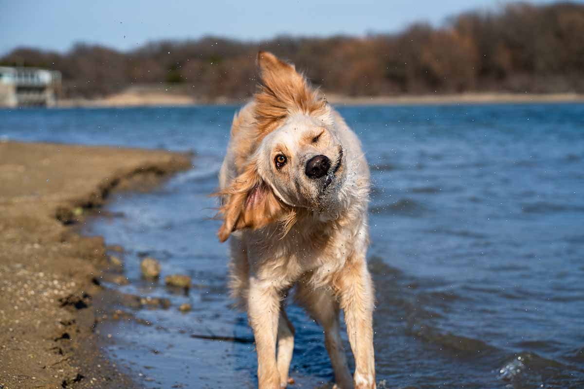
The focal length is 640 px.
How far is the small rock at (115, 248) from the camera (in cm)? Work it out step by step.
Opposite edges: (106, 246), (124, 249)
True span ≈ 22.4 cm
Apparent span = √((124 - 106)² + (249 - 246)²) = 18 px
Distance = focal length × true span / apparent span = 640 × 22.4 / 18 = 796.4 cm
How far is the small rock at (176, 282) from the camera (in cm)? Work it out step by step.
Opposite edges: (164, 278), (191, 283)
True span ≈ 27.4 cm
Apparent span = √((191 - 164)² + (283 - 278)²) = 27 px
Distance = focal length × true span / apparent span = 640 × 27.4 / 27 = 649.5 cm
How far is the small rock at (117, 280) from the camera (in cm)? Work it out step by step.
Opposite edges: (108, 278), (128, 280)
True span ≈ 20.6 cm
Apparent span = √((128 - 108)² + (280 - 278)²) = 20 px
Distance = focal length × true span / apparent span = 640 × 20.6 / 20 = 659.2 cm
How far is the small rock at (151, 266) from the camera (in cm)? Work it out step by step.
Opposite edges: (150, 256), (150, 278)
True span ≈ 23.1 cm
Apparent span = 278 - 256 = 22 px
Distance = focal length × true span / apparent span = 640 × 23.1 / 22 = 672.0 cm
